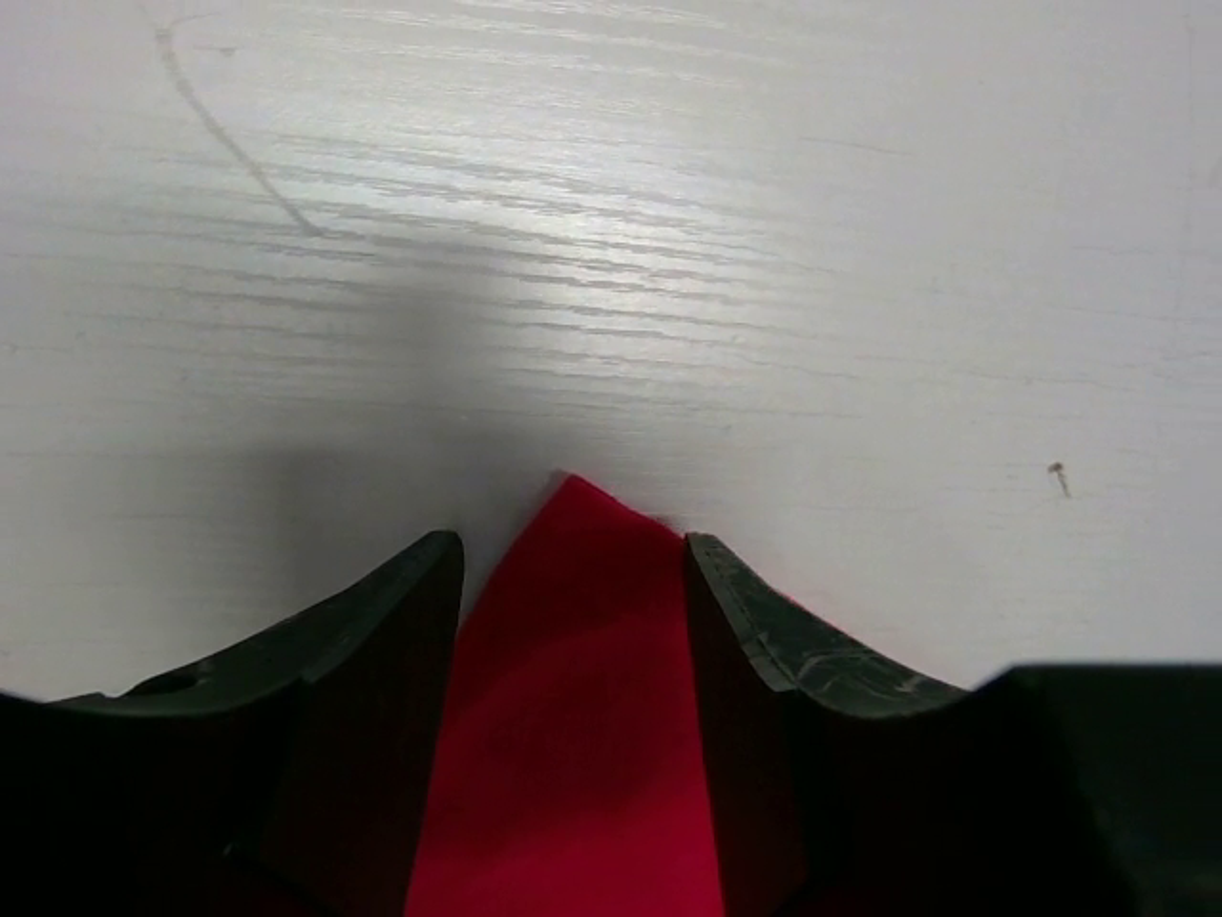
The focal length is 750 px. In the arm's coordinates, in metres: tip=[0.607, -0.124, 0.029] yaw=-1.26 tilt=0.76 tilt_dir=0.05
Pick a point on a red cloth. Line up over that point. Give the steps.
Red cloth: at (566, 793)
Spot straight below the gripper: (565, 544)
Offset right in the image ~ -0.001 m
Offset up in the image ~ -0.059 m
Image right, in the arm's axes = (cos(yaw), sin(yaw)) = (cos(-1.26), sin(-1.26)) = (0.306, -0.952)
Image up, in the arm's axes = (-sin(yaw), cos(yaw)) = (0.952, 0.306)
Move = offset right * image right + offset up * image up = -0.001 * (0.306, -0.952) + (-0.059) * (0.952, 0.306) = (-0.056, -0.017) m
New position = tip + move = (0.607, -0.124) + (-0.056, -0.017) = (0.551, -0.141) m
Length of the move = sqrt((-0.056)**2 + (-0.017)**2) = 0.059 m
Already lined up (within 0.02 m)? 0.059 >= 0.02, so no
